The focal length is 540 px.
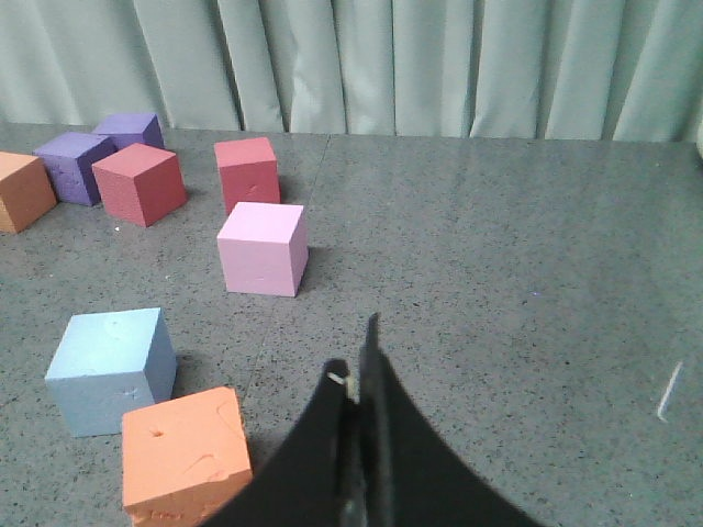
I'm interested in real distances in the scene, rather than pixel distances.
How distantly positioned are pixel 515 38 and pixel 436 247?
0.309m

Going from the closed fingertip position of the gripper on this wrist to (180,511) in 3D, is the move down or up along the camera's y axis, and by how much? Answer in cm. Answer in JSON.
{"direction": "down", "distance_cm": 10.3}

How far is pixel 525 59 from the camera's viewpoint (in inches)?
26.93

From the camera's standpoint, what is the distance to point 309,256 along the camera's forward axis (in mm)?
533

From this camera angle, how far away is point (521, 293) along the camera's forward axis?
0.483m

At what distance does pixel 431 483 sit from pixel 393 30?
0.689 meters

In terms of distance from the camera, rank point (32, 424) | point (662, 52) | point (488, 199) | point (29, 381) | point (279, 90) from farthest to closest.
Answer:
point (279, 90) → point (662, 52) → point (488, 199) → point (29, 381) → point (32, 424)

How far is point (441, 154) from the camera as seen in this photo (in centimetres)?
71.4

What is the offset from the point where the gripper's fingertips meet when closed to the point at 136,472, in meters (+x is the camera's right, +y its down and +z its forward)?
(-0.112, 0.082, 0.164)

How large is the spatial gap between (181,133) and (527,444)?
625 millimetres

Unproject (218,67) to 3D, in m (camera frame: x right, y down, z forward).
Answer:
(-0.175, -0.247, 0.733)

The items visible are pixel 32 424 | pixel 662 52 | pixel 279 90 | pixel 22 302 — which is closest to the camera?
pixel 32 424

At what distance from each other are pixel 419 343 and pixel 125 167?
35.0 centimetres

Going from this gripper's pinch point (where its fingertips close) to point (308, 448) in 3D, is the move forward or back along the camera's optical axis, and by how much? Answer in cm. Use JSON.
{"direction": "back", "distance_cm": 3.7}

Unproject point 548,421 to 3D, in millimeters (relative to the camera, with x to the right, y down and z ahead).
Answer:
(138, 117, 374)

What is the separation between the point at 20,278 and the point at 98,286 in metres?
0.078

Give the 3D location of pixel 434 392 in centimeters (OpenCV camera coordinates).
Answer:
(6.3, 10.3, 39.5)

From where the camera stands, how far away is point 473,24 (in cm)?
67.9

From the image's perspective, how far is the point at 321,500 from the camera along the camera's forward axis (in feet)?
0.218

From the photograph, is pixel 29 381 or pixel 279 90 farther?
pixel 279 90

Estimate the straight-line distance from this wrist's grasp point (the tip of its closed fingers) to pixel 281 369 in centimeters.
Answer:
30.9

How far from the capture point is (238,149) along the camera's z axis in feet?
1.945

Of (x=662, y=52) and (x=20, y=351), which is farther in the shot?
(x=662, y=52)

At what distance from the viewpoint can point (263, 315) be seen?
0.464m

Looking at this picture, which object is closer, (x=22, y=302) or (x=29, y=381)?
(x=29, y=381)

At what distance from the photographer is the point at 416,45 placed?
0.691 m

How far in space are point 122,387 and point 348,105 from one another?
523 millimetres
